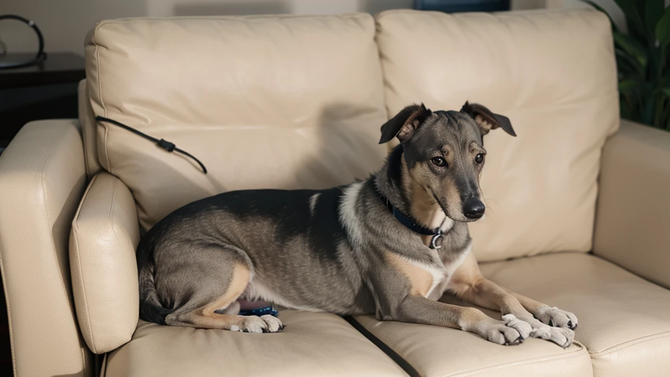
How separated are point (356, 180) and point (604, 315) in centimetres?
92

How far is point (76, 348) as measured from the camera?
1.87 metres

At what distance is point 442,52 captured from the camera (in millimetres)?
2512

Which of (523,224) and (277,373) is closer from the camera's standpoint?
(277,373)

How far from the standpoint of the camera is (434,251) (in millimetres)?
2100

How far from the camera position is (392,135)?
1.96 meters

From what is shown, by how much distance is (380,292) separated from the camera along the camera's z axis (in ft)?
6.84

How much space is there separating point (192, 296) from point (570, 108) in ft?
5.52

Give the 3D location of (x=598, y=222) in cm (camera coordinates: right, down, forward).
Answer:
(109, 14, 265)

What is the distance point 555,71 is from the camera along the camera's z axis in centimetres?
262

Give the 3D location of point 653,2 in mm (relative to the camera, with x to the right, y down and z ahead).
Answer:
(1504, -874, 3035)

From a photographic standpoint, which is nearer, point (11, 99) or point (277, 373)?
point (277, 373)

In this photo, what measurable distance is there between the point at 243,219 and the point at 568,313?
42.8 inches

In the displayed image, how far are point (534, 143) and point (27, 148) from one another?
6.09ft

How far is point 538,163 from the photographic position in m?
2.58

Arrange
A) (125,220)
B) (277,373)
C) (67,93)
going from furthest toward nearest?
(67,93)
(125,220)
(277,373)

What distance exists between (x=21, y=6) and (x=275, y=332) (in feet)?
7.69

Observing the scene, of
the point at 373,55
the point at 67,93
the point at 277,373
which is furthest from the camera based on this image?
the point at 67,93

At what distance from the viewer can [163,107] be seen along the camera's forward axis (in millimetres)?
2297

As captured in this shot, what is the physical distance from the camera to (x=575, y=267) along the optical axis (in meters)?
2.47

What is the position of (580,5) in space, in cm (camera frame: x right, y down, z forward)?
(132, -98, 347)

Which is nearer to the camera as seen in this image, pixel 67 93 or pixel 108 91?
pixel 108 91

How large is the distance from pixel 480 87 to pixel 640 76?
1.19 m
